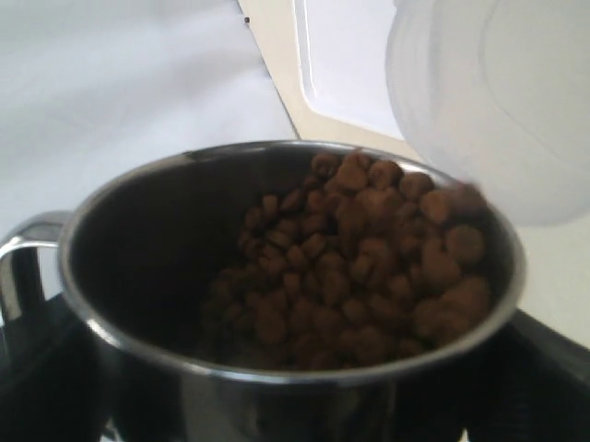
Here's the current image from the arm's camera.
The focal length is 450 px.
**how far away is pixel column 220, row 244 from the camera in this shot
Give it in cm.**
Around 13.9 cm

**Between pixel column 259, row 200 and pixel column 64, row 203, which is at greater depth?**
Pixel column 64, row 203

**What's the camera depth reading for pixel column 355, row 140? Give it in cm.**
Around 47.0 cm

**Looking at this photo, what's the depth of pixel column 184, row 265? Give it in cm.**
Around 13.3 cm

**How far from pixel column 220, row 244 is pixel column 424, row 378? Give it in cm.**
Around 8.5 cm

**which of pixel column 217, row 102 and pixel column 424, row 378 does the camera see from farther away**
Pixel column 217, row 102

